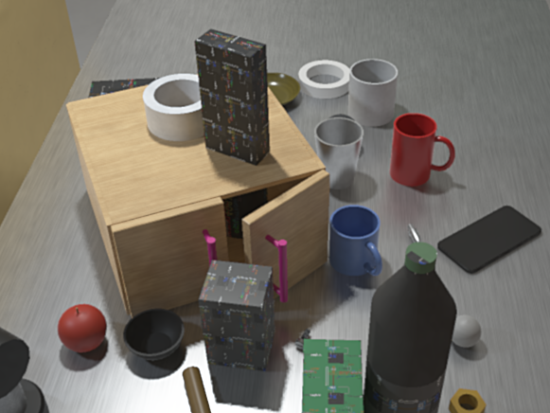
How much distance lies between the surface at (356, 93) and the mug near (352, 249), point to point? Measure in inches.
Answer: Just about 15.6 inches.
How much distance lies between the bottle near (408, 348) and the box near (234, 95), point to point? Measure in inches.
Answer: Just about 16.5 inches.
How much distance lies between the cup near (339, 155) and the surface at (314, 159), point to point? Measure in inches.
Answer: Just about 6.7 inches.
How much distance lies between the surface at (39, 139) and the surface at (339, 128), point to point? Measure in inches.
Answer: Just about 32.1 inches.
